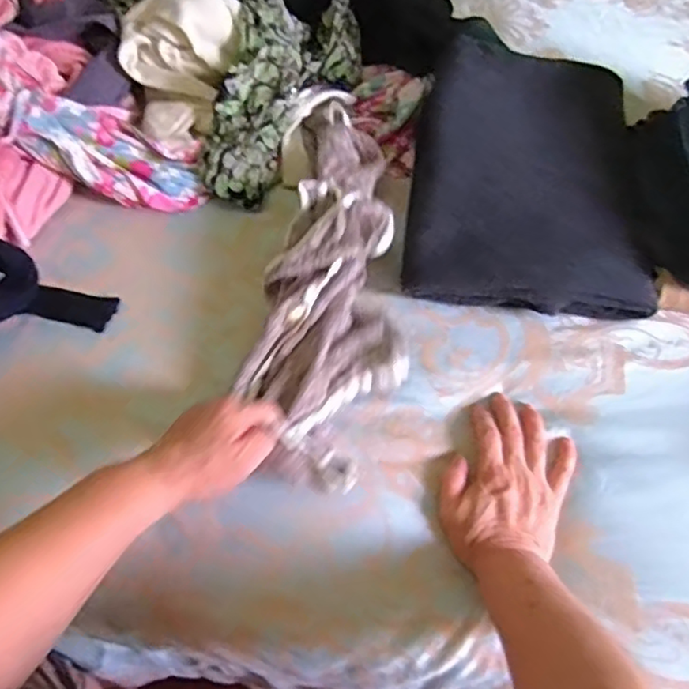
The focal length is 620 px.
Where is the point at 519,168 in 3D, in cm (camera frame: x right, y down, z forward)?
(19.2, -19.3, 67.4)

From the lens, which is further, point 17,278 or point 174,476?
point 17,278

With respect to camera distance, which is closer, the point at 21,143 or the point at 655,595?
the point at 655,595

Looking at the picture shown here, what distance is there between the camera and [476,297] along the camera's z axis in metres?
0.64

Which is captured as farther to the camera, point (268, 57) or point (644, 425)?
point (268, 57)

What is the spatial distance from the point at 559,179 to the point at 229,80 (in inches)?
15.20

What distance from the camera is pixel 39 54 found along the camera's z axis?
76.6 centimetres

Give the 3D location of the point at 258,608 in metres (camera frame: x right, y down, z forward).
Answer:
(-0.075, 0.232, 0.542)

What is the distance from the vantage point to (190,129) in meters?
0.75

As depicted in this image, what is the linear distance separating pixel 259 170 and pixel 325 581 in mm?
448

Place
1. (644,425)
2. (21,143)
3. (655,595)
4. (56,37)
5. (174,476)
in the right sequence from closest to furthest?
(174,476) < (655,595) < (644,425) < (21,143) < (56,37)

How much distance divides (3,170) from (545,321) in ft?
1.96

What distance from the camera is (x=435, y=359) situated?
2.080 ft

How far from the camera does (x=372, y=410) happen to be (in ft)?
1.96

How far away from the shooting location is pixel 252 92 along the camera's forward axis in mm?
733

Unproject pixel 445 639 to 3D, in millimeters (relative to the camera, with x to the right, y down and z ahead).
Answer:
(86, 251, 523)

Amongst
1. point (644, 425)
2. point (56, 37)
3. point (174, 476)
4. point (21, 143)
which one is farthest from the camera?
point (56, 37)

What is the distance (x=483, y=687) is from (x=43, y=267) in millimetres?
614

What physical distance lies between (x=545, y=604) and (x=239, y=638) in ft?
0.90

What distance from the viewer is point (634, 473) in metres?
0.58

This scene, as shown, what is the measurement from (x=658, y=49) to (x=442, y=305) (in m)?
0.58

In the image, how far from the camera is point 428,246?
2.121ft

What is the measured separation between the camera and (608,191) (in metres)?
0.68
